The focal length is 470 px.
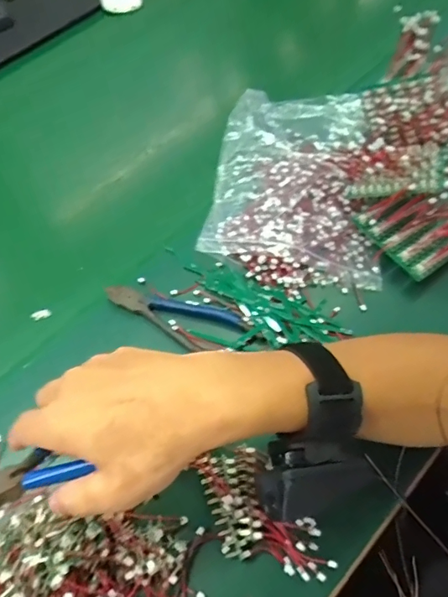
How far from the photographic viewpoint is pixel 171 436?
0.239m

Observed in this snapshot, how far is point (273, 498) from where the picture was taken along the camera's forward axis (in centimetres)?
26.7

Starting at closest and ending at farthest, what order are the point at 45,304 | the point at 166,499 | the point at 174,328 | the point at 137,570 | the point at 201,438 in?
the point at 201,438 < the point at 137,570 < the point at 166,499 < the point at 174,328 < the point at 45,304

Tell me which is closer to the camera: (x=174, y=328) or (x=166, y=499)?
(x=166, y=499)

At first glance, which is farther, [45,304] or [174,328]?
[45,304]

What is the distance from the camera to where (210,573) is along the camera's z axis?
0.334 metres

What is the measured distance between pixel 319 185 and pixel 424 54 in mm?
206

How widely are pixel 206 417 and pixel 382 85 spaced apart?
0.442 metres

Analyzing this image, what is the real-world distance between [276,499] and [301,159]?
13.65 inches

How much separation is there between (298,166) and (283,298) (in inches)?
5.96

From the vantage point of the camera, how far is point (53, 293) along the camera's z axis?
72.8 cm

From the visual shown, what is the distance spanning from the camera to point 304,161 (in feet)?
1.605

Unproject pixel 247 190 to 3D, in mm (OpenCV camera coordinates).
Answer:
(24, -112, 492)

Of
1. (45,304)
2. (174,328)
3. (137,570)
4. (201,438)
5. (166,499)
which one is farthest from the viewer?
(45,304)

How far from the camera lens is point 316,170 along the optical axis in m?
0.470

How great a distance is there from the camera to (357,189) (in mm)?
445

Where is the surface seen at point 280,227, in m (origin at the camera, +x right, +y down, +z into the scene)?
(0.053, -0.066, 0.439)

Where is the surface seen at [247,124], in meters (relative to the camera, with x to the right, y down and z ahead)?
(0.027, -0.198, 0.537)

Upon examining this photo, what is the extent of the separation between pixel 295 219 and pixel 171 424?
26.7cm

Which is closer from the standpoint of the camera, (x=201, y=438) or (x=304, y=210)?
(x=201, y=438)

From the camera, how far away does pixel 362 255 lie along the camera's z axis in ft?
1.477

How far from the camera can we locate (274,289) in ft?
1.402

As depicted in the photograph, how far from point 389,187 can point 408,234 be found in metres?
0.047
